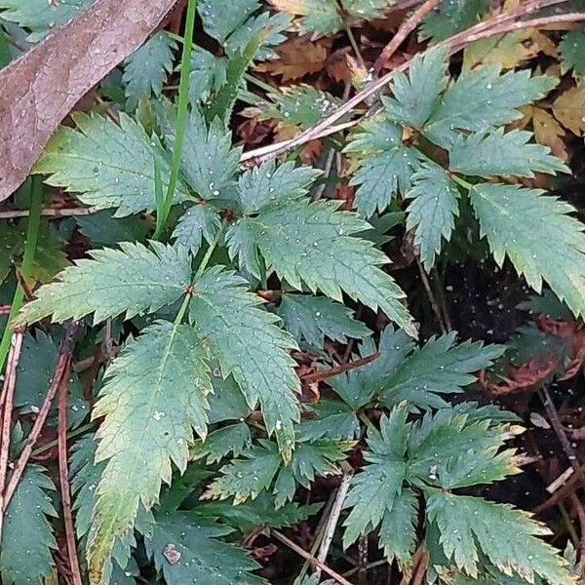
Operator: i need the depth for the brown twig at pixel (x=66, y=478)
1: 13 in
2: 27 in
Robot: 1
Operator: please estimate depth for the dry brown leaf at pixel (x=521, y=376)
1: 14 in
2: 28 in
3: 111 in
4: 55 in
Robot: 1
Operator: Now determine: the green plant foliage at pixel (x=148, y=428) or the thin stick at pixel (x=334, y=514), which is farther from the camera?
1: the thin stick
2: the green plant foliage
Robot: 1
